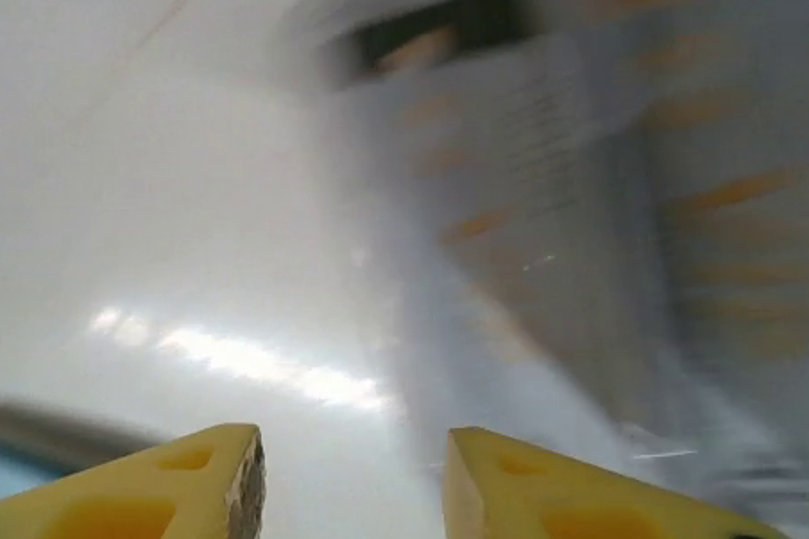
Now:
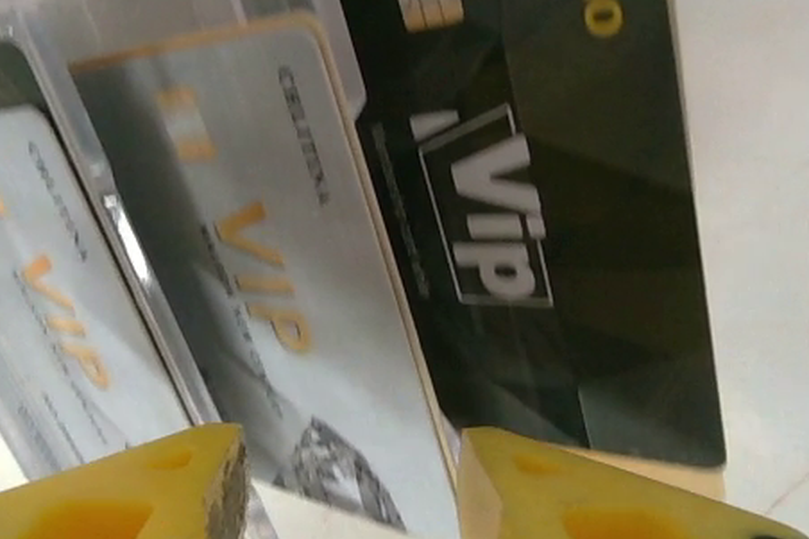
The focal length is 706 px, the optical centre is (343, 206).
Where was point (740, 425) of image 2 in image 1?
out of view
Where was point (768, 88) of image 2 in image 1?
out of view
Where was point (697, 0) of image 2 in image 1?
out of view
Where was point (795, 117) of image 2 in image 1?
out of view
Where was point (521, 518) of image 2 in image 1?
on the gripper
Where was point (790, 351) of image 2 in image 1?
out of view
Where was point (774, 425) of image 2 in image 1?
out of view
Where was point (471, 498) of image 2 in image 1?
on the gripper
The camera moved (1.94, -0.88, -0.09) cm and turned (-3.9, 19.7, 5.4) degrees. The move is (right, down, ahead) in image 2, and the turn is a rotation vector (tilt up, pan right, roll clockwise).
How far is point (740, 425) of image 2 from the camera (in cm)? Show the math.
In image 1: out of view, so can't triangulate
Depth by eye ≈ 18.9 cm
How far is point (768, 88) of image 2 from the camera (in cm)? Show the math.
In image 1: out of view, so can't triangulate
Depth by eye ≈ 15.5 cm
